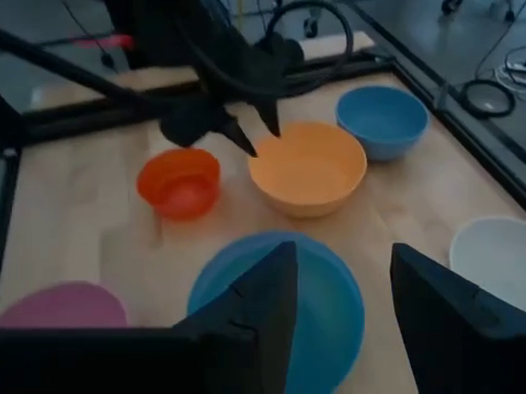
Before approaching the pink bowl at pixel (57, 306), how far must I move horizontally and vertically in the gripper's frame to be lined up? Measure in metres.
The sideways and vertical offset from the gripper's axis to the pink bowl at pixel (57, 306) is 0.279 metres left and 0.187 metres down.

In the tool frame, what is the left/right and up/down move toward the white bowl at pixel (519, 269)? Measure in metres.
To center the white bowl at pixel (519, 269) on the tool axis, the gripper moves 0.259 metres right and 0.187 metres down.

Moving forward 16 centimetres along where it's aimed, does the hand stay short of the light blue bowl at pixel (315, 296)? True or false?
True

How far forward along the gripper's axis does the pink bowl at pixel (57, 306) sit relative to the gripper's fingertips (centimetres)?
The pink bowl at pixel (57, 306) is 21.9 centimetres ahead.

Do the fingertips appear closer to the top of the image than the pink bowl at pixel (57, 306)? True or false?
True.

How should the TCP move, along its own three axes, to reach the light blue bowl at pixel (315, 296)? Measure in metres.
The fingertips will meet the light blue bowl at pixel (315, 296) after a gripper-frame move of 0.003 metres left, 0.168 metres down and 0.215 metres forward.

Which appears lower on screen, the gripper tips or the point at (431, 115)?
The gripper tips are lower in the 2D image.

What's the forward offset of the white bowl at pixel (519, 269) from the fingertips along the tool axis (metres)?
0.295 metres along the approach axis.

